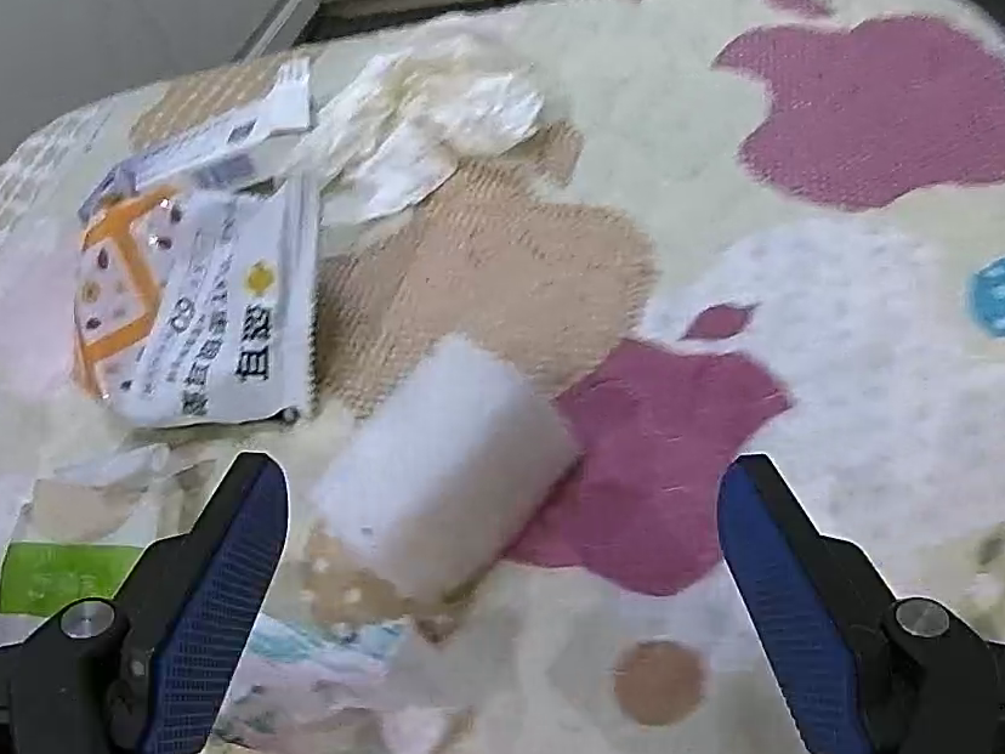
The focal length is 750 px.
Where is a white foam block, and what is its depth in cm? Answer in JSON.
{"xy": [454, 463], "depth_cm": 16.4}
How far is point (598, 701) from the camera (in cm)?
15.5
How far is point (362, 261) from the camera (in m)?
0.271
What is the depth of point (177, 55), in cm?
108.7
